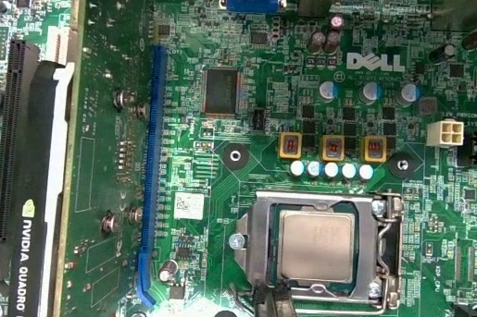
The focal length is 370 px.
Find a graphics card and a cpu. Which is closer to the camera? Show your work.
Graphics card: at (30, 229), depth ≈ 9.6 cm
Cpu: at (316, 243), depth ≈ 15.7 cm
Comparison: 9.6 < 15.7
Answer: graphics card
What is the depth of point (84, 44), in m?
0.098
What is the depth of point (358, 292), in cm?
15.7
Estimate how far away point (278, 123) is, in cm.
16.7
